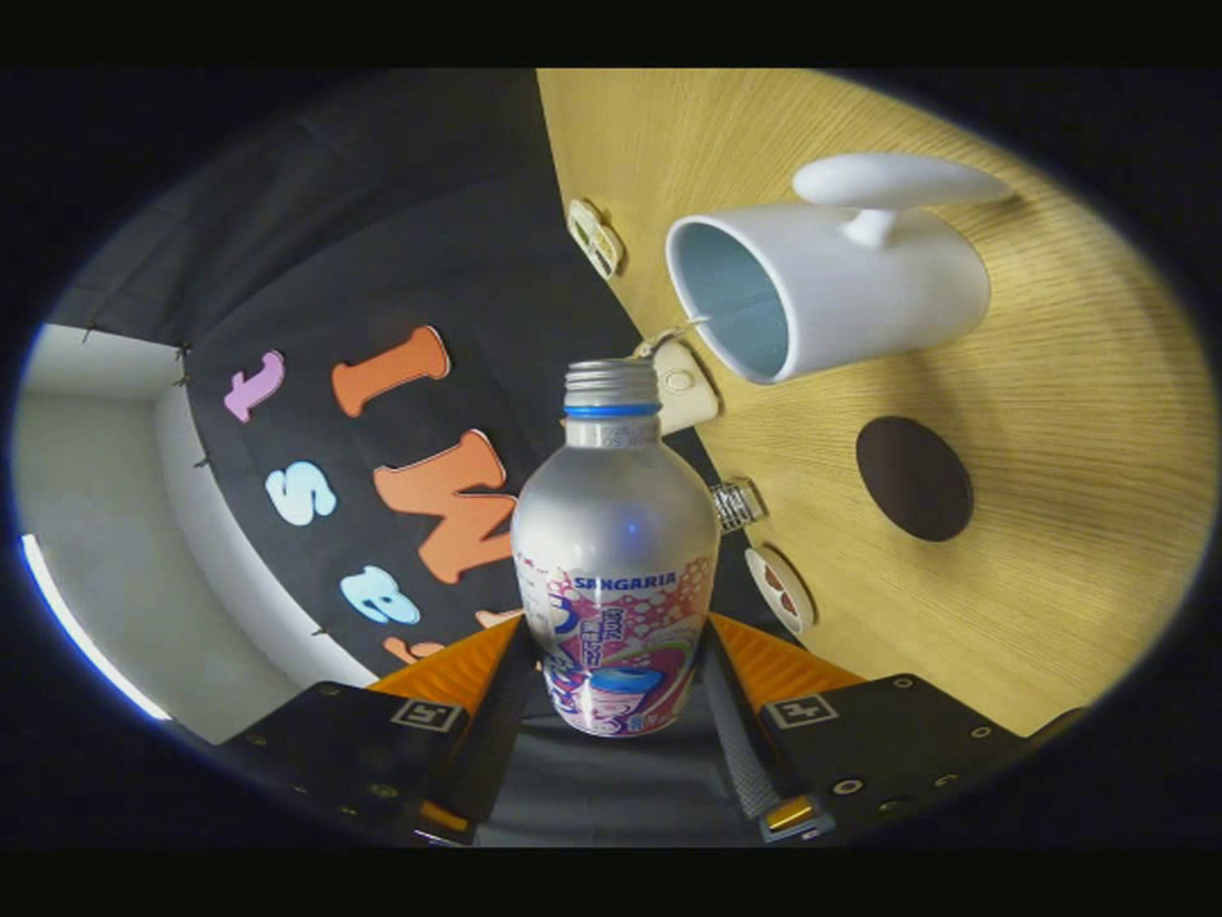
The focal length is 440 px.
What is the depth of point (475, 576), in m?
0.842
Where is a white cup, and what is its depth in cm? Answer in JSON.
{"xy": [831, 282], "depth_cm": 7.9}
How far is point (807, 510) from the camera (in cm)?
36.7
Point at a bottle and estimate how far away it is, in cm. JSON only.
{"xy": [618, 530], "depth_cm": 10.3}
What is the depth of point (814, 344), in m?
0.094
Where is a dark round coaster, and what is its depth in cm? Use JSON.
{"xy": [912, 469], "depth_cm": 17.7}
